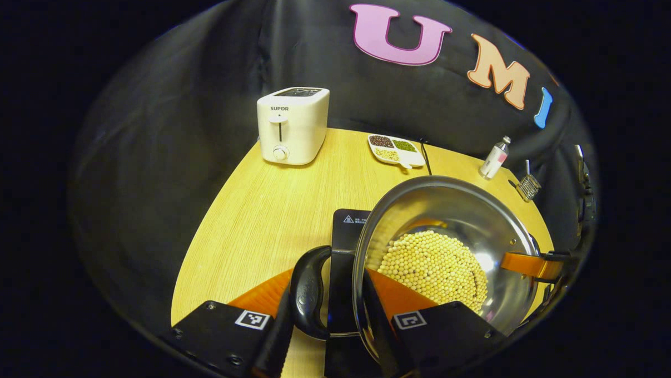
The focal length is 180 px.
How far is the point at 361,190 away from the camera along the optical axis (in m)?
0.342

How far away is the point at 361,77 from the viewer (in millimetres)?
465

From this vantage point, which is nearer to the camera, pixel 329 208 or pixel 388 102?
pixel 329 208

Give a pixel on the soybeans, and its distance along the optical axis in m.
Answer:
(432, 268), 0.166 m

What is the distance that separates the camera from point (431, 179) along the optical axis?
0.174 meters

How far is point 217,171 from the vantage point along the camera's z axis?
1.202ft

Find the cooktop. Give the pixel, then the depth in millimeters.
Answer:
(346, 237), 207 millimeters

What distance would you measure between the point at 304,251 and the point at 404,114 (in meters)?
0.568

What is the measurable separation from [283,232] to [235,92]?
1.446 ft

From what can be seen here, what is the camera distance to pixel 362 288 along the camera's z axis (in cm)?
9.8

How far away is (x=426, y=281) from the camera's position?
0.154 m

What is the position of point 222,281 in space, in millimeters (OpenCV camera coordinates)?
(-153, 141, 174)

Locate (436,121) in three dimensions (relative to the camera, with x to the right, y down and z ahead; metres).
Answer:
(0.356, -0.277, 0.517)

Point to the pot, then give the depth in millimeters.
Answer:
(449, 215), 198 millimeters

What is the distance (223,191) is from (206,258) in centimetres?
15.6

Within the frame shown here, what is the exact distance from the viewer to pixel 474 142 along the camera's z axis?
1.739 ft

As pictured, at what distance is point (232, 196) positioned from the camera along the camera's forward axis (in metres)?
0.296

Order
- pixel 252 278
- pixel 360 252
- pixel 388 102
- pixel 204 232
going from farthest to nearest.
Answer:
1. pixel 388 102
2. pixel 204 232
3. pixel 252 278
4. pixel 360 252

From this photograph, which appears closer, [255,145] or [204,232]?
[204,232]

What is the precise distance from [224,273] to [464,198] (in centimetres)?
33.7
